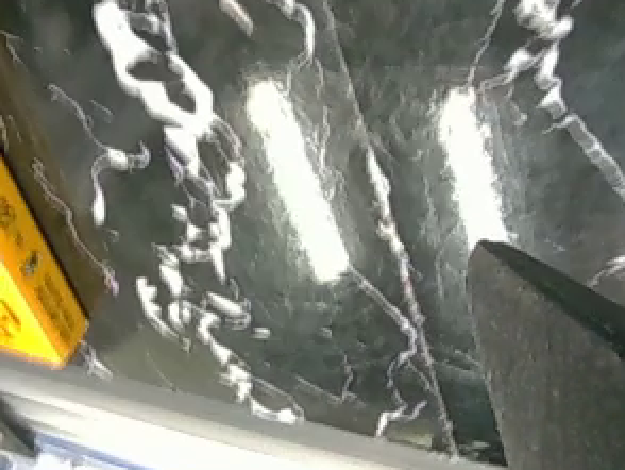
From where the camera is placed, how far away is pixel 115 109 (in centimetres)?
22.1

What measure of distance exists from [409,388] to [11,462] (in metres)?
0.38

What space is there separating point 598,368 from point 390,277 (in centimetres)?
13.7

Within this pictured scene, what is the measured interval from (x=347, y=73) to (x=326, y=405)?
168 millimetres

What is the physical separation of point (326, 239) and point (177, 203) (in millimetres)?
47

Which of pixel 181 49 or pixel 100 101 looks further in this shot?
pixel 100 101

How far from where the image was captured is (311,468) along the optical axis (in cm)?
37.6

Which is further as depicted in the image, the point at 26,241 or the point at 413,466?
the point at 413,466

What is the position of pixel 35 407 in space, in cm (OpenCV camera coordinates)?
(-15.2, 9.4, 45.4)

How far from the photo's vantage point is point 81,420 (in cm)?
44.0

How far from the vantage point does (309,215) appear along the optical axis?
9.01 inches

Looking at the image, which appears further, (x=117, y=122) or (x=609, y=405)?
(x=117, y=122)

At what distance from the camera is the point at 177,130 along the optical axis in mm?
219

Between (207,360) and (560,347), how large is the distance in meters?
0.23

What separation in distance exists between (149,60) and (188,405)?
8.19 inches

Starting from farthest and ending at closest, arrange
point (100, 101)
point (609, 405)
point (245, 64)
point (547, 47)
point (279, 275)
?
1. point (279, 275)
2. point (100, 101)
3. point (245, 64)
4. point (547, 47)
5. point (609, 405)

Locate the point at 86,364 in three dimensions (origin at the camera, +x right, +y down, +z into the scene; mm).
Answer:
(-103, 59, 379)

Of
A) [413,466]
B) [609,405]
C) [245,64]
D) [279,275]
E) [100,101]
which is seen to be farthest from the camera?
[413,466]

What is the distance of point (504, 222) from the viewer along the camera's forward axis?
0.20 m

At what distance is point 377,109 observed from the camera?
188 millimetres

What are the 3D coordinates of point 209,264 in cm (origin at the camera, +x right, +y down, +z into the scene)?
(-3.4, 0.9, 26.9)

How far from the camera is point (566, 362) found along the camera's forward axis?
0.11m

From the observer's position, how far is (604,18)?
150 mm
